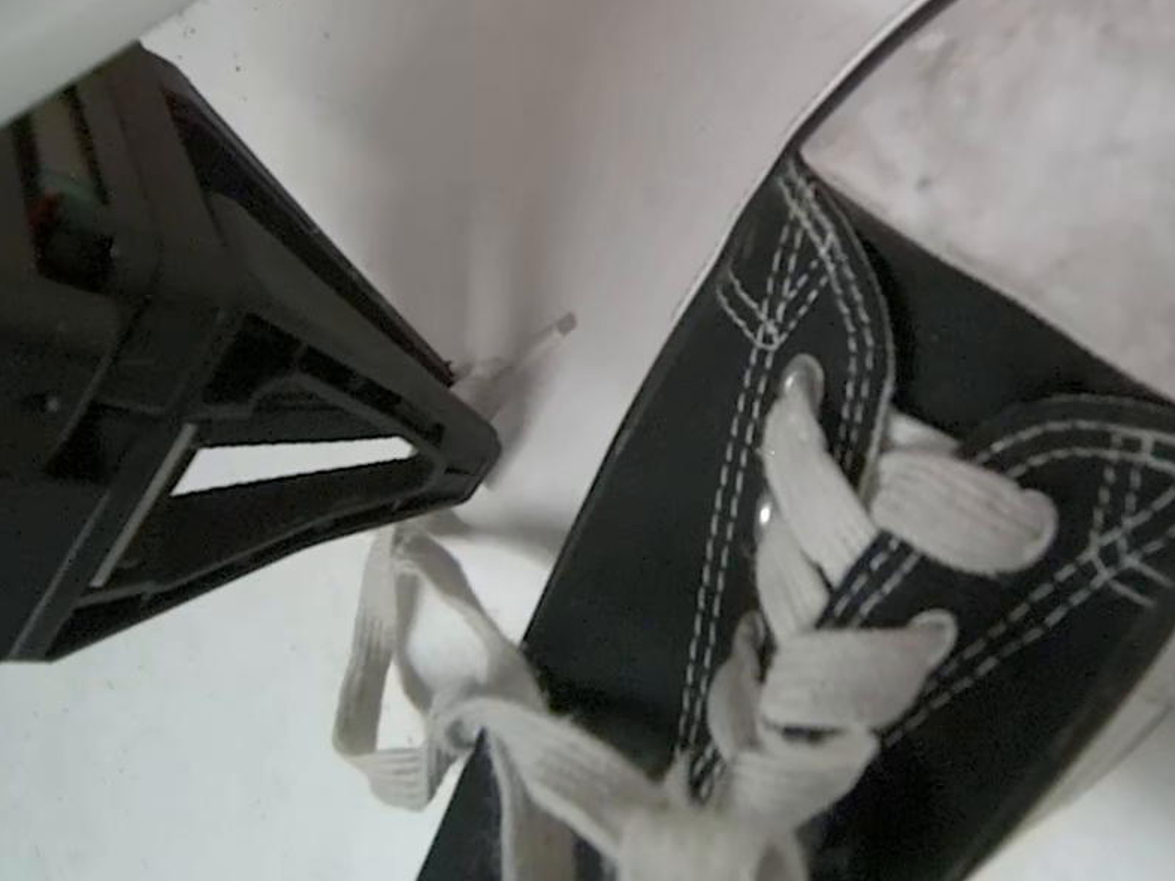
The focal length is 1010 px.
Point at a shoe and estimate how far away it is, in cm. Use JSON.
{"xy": [948, 506], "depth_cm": 11.3}
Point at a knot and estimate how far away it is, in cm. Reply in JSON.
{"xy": [709, 874], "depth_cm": 8.1}
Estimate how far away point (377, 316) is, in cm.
18.7
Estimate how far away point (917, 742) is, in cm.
12.1
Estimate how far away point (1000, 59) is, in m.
0.125
